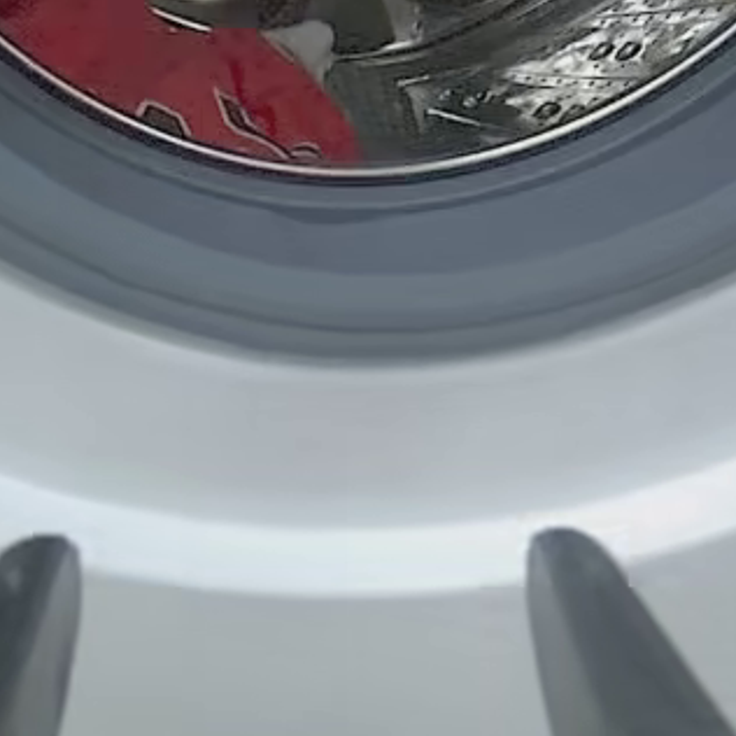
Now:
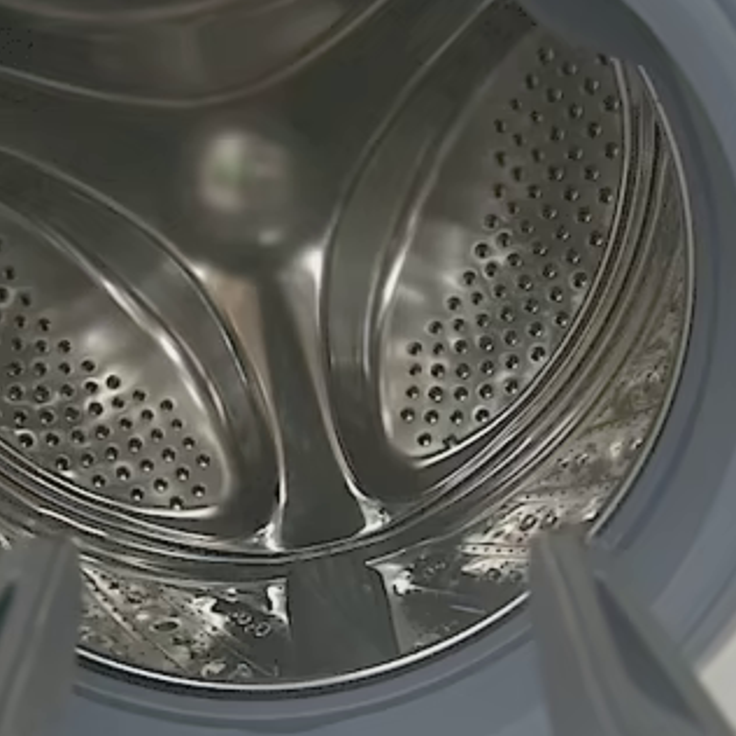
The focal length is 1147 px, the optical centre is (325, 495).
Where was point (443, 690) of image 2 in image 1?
[532, 187]
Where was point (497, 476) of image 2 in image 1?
out of view
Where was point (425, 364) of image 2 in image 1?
out of view
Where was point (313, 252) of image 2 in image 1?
out of view
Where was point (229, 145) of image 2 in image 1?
out of view
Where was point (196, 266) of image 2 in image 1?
out of view
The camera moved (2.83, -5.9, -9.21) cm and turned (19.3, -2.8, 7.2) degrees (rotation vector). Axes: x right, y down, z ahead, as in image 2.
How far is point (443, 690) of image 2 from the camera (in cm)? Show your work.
Match in image 1: (532, 187)
Lens distortion: small
Corrected for the turn = (532, 187) rotated by (-19.3, 2.8, -7.2) degrees = (567, 552)
Disparity in y = 552 - 690 = -138 px
Pixels from centre = 552 - 495 = 57 px
Depth = (focal length * move down - pixels from centre * move ahead) / disparity = (1147 * (-5.9) - 57 * (-9.21)) / (-138) = (-6767.3 - (-524.97)) / (-138) = -6242.33 / (-138) = 45.2 cm
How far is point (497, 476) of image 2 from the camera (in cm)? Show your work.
Match in image 1: out of view, so can't triangulate
Depth by eye: about 76.1 cm
